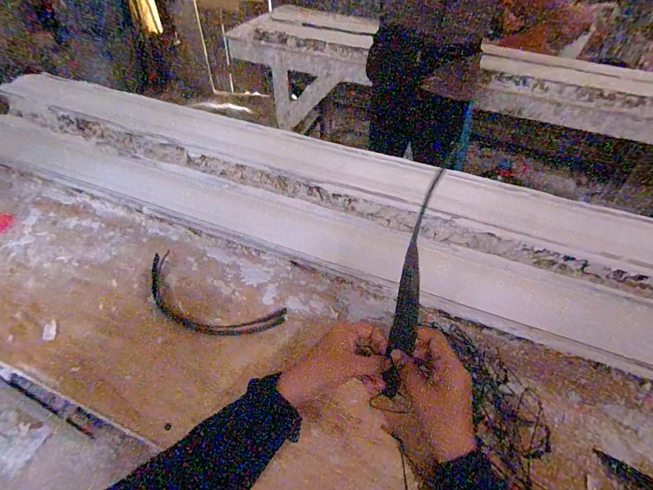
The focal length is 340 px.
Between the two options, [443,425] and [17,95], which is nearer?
[443,425]

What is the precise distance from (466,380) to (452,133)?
97.0 cm

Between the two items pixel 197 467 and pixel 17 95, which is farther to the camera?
pixel 17 95

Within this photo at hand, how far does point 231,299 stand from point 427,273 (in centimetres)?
35.2

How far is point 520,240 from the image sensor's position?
0.579 meters

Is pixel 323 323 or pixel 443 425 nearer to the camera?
pixel 443 425

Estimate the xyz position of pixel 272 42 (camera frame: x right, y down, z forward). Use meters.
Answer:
(-0.219, -0.824, 1.396)

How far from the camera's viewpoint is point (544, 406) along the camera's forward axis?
42.6 centimetres

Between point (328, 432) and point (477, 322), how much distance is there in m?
0.270

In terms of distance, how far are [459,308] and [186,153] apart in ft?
2.050

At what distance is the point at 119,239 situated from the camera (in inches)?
23.55

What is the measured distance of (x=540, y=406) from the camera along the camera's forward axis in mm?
424

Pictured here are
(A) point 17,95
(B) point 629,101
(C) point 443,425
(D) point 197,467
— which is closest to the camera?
(D) point 197,467

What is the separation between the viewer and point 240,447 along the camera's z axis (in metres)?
0.373

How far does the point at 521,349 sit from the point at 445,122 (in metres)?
0.908

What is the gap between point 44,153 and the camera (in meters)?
0.791

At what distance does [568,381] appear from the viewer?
458 mm

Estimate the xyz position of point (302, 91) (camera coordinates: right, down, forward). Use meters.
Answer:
(-0.106, -0.678, 1.514)

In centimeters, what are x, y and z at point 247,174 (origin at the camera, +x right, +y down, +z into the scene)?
(-16.5, -14.6, 71.5)

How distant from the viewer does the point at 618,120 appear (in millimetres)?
1175

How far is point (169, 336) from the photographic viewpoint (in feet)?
1.564

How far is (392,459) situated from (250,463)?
156 millimetres

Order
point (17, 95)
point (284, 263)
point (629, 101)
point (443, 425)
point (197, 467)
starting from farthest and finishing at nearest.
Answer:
point (629, 101)
point (17, 95)
point (284, 263)
point (443, 425)
point (197, 467)
